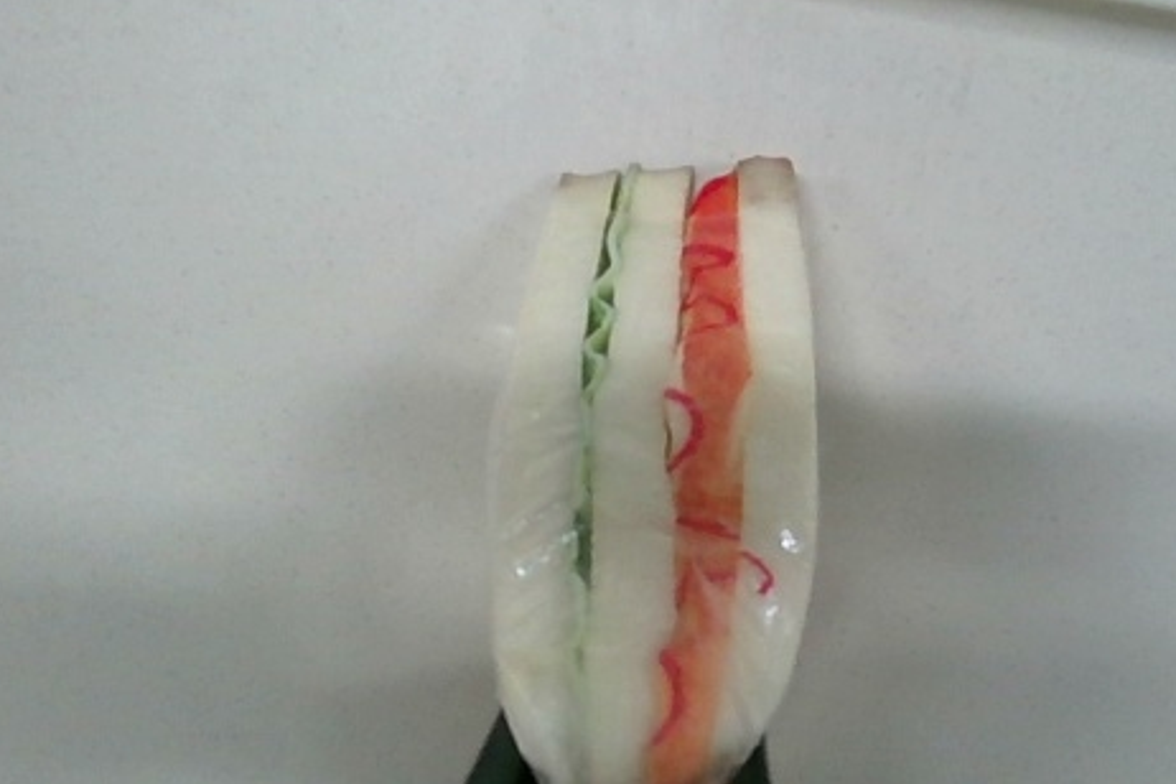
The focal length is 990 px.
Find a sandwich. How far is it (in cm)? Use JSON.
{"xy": [658, 574], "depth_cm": 13.7}
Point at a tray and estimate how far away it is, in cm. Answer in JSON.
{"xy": [1159, 449], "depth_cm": 21.1}
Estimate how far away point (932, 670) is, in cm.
22.0
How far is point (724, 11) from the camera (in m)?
0.191
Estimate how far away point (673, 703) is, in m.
0.131
